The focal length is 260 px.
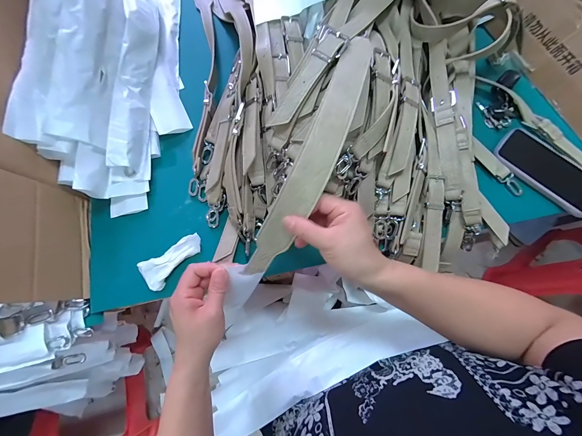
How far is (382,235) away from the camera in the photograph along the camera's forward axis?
39.0 centimetres

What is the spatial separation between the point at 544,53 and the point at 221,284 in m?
0.73

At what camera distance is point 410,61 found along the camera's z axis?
0.45 m

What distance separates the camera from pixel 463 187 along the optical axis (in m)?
0.40

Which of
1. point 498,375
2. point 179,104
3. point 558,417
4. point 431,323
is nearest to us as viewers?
point 558,417

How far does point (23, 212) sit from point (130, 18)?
37.3 centimetres

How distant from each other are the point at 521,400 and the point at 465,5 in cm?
57.8

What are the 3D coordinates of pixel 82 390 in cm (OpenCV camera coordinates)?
(-39.9, 33.1, 50.0)

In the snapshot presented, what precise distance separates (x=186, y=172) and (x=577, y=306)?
65.26 inches

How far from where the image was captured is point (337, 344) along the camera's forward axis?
421mm

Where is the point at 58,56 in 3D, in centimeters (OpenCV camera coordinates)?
(-33.9, -23.5, 38.1)

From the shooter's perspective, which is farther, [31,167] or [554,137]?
[554,137]

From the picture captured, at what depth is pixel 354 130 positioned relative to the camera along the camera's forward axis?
0.35m

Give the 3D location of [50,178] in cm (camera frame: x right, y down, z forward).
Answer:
(-35.5, -5.8, 38.6)

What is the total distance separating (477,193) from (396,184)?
14.7 cm

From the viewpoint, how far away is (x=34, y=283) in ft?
1.08

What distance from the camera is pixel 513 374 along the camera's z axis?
8.46 inches

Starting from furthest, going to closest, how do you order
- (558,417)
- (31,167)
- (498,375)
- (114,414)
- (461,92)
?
1. (114,414)
2. (461,92)
3. (31,167)
4. (498,375)
5. (558,417)

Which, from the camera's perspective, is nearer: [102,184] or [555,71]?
[102,184]

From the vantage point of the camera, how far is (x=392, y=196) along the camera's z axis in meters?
0.38

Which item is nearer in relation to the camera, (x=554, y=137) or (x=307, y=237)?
(x=307, y=237)

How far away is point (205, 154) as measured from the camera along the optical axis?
449 millimetres

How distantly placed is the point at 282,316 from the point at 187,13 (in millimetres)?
674
